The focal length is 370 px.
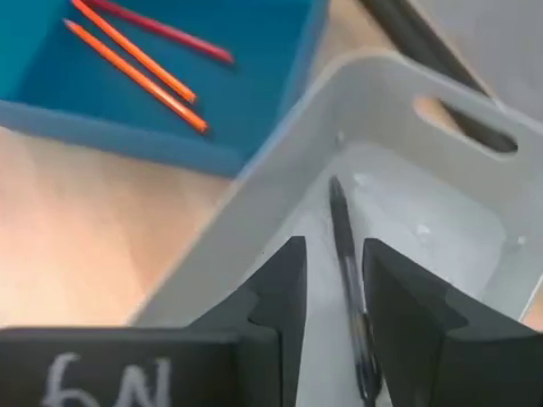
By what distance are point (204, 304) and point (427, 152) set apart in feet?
0.532

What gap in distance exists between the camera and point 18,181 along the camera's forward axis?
0.941 ft

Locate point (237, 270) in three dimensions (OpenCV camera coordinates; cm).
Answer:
(-2.0, 4.0, 22.3)

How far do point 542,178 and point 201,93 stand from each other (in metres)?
0.233

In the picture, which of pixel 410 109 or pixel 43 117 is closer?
pixel 410 109

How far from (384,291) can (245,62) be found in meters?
0.252

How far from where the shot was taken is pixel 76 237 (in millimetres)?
264

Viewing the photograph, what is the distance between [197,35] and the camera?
309 mm

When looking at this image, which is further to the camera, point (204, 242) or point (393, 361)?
point (204, 242)

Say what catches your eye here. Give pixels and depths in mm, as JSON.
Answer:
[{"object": "white bin", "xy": [505, 180], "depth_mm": 198}]

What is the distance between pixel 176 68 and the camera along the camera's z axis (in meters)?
0.298

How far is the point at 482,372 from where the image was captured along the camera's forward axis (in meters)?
0.049

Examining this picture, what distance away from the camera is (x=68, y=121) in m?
0.235

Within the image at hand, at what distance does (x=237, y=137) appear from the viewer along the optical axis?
0.889ft

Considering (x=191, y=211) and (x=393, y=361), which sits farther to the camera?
(x=191, y=211)

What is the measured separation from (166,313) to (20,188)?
186 millimetres

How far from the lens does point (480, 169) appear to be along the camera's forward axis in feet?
0.679

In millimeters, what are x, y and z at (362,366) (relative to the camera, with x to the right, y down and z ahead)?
(52, 92, 204)
